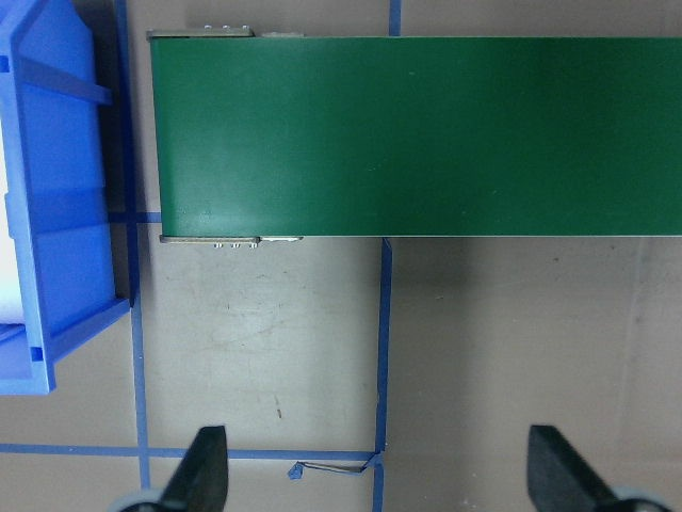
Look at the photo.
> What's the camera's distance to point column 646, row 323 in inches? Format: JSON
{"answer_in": 18.9}
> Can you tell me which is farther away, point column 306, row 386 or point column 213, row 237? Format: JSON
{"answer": "point column 306, row 386"}
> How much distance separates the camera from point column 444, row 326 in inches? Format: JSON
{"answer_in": 19.0}
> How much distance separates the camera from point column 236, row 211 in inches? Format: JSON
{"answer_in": 15.6}
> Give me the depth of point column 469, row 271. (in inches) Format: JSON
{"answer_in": 18.6}
